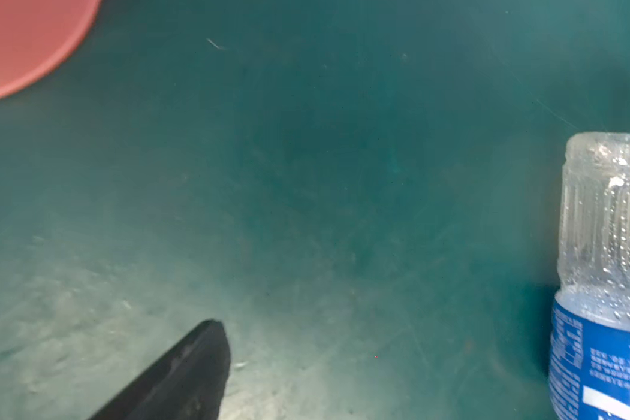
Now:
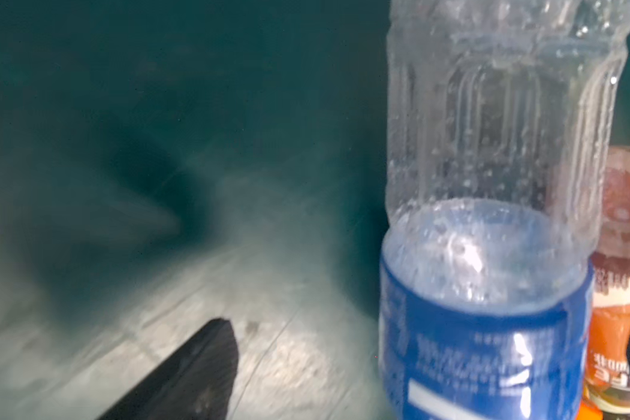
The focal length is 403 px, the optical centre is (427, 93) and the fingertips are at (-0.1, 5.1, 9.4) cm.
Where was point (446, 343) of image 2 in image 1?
[612, 353]
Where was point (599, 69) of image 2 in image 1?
out of view
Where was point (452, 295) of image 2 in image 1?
[614, 321]
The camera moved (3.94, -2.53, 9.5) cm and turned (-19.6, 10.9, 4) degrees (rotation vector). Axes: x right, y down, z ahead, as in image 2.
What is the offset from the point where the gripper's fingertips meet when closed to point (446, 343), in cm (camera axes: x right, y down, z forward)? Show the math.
Same point in image 1: (612, 353)
Lens distortion: small
Without the rotation = (612, 353) rotated by (19.6, -10.9, -4) degrees = (518, 170)
Disparity in y = 170 − 343 = -173 px
Pixels from centre = 170 − 93 = 77 px
Depth = (focal length × move down − pixels from centre × move ahead) / disparity = (403 × (-2.53) − 77 × 9.5) / (-173) = (-1019.59 − 731.5) / (-173) = -1751.09 / (-173) = 10.1 cm
Right of the camera ≈ 0.5 cm
Down from the camera ≈ 5.8 cm
Offset = (right, down, depth) − fingertips = (0.5, 5.8, 10.1) − (-0.1, 5.1, 9.4) = (0.6, 0.7, 0.7) cm
Would the fingertips close on that exact spot? yes
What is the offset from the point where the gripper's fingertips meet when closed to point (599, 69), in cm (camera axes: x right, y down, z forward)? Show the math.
Same point in image 1: out of view, so can't triangulate
Estimated depth ≈ 9.2 cm
Right of the camera = (x − centre x) × depth / focal length = (599 − 427) × 9.2 / 403 = 3.9 cm
Down from the camera = (y − centre y) × depth / focal length = (69 − 93) × 9.2 / 403 = -0.5 cm
Offset = (right, down, depth) − fingertips = (3.9, -0.5, 9.2) − (-0.1, 5.1, 9.4) = (4.0, -5.6, -0.2) cm
Would the fingertips close on that exact spot? no
